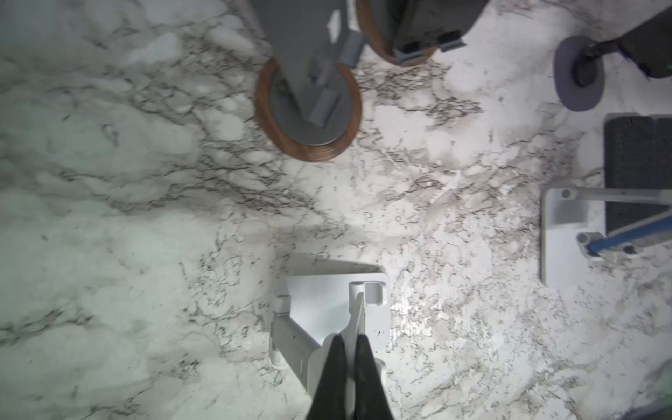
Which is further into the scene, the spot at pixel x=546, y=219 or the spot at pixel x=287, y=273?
Looks like the spot at pixel x=546, y=219.
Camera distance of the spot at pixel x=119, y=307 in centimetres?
18.3 centimetres.
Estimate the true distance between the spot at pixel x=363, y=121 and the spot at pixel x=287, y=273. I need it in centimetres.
Looks like 15.1 centimetres.
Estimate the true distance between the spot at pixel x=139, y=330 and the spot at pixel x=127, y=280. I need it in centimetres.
My estimate is 3.9 centimetres.
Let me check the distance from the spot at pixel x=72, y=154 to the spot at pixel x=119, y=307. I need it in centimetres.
It's about 11.2 centimetres.
